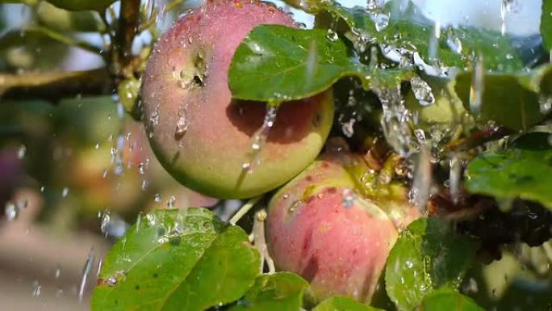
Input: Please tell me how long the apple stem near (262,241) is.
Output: ~2.6 centimetres
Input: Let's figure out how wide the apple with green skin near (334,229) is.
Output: ~5.8 centimetres
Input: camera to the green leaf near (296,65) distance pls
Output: ~53.9 centimetres
